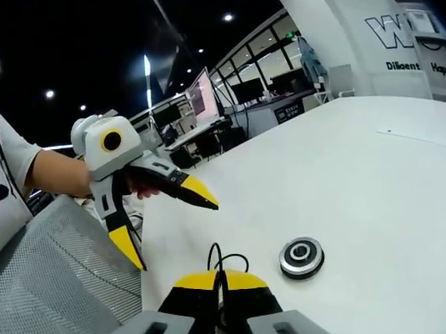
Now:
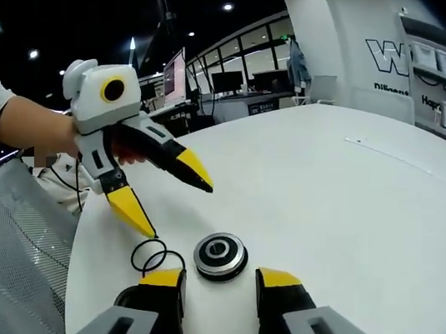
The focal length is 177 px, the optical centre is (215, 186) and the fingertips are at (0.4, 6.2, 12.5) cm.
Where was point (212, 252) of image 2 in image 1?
[296, 254]
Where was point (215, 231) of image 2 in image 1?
[289, 238]
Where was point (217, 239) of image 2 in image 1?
[299, 243]
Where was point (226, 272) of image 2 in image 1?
[307, 272]
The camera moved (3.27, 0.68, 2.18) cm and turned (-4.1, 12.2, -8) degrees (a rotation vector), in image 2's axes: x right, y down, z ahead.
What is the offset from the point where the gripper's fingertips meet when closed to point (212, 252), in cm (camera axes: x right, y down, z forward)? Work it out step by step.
In image 1: (296, 254)
Lens distortion: too large to triangulate
Estimated depth ~ 13.2 cm
Right of the camera ~ -0.2 cm
Down from the camera ~ 5.2 cm
From the fingertips = (right, down, depth) - fingertips = (-0.2, 5.2, 13.2) - (0.4, 6.2, 12.5) = (-0.6, -1.0, 0.7) cm
Between the fingers? maybe
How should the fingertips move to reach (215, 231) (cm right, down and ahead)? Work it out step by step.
In image 1: (289, 238)
Lens distortion: too large to triangulate
Estimated depth ~ 17.7 cm
Right of the camera = (x - centre x) * depth / focal length = (215 - 215) * 17.7 / 177 = 0.0 cm
Down from the camera = (y - centre y) * depth / focal length = (231 - 186) * 17.7 / 177 = 4.5 cm
From the fingertips = (right, down, depth) - fingertips = (0.0, 4.5, 17.7) - (0.4, 6.2, 12.5) = (-0.4, -1.7, 5.2) cm
Between the fingers? no
